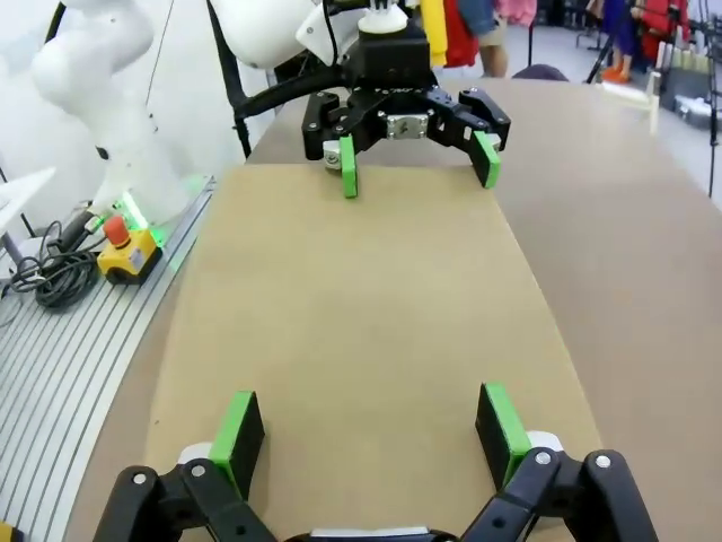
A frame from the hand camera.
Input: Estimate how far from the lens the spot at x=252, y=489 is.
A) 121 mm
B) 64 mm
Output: A
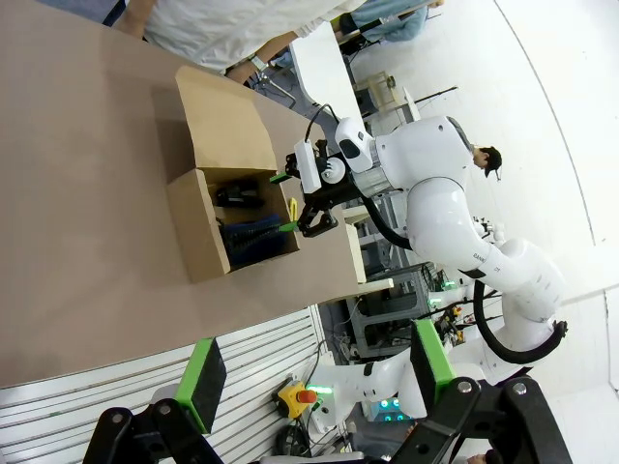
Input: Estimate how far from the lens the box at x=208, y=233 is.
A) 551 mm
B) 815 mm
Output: A
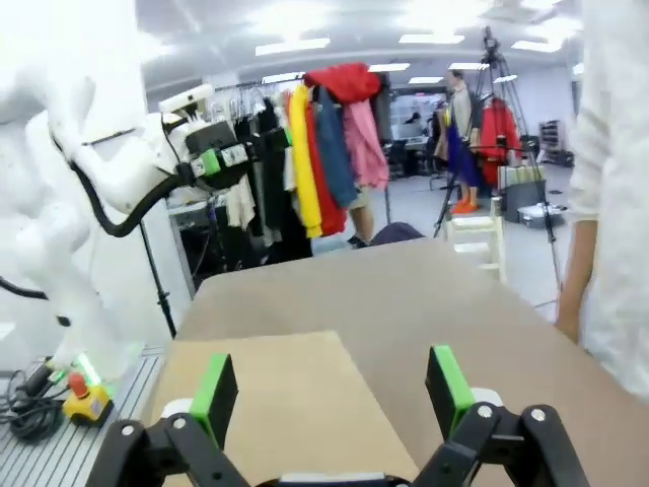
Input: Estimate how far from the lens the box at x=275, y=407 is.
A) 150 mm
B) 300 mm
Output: B
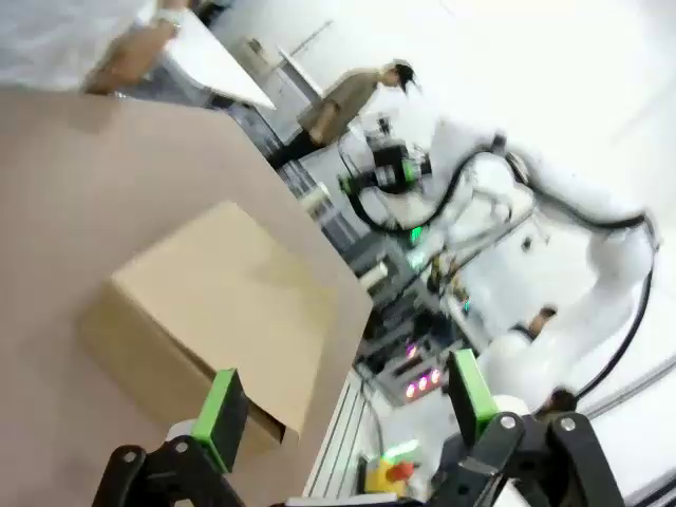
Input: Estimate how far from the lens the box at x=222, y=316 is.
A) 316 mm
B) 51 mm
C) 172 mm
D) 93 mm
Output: A
